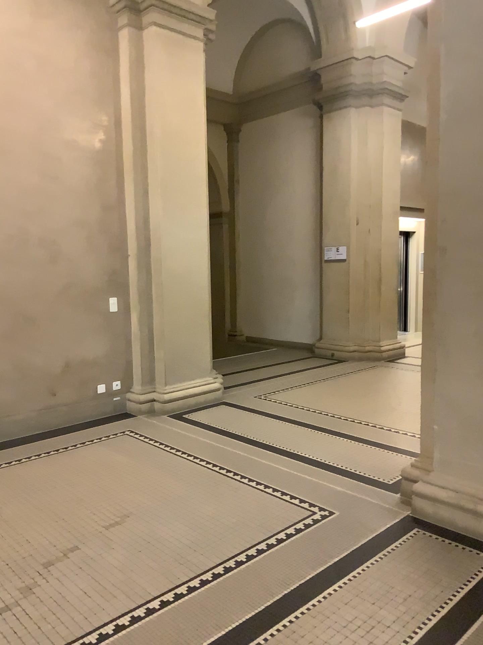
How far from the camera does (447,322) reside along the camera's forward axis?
315 cm

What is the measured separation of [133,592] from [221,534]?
2.19 feet

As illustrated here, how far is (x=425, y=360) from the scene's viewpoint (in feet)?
10.8

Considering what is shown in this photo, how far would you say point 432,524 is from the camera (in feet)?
10.4

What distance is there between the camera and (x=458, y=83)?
118 inches

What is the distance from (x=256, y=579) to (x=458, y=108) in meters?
2.75

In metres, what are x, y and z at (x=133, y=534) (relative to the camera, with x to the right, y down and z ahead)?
(-0.62, 1.26, 3.08)

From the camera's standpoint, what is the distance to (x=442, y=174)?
10.1ft

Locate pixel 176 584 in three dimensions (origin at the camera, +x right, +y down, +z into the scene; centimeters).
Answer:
(-31, 131, 261)

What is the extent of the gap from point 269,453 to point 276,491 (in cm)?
72

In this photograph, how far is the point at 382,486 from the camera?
145 inches

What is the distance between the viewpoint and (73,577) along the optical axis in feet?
8.77

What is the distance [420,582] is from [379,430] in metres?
2.29

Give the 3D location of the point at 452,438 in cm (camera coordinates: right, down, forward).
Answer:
(125, 72, 314)

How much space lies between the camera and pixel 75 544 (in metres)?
2.98

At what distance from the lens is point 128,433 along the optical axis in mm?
4883

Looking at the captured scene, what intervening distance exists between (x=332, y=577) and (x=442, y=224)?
2.03 metres
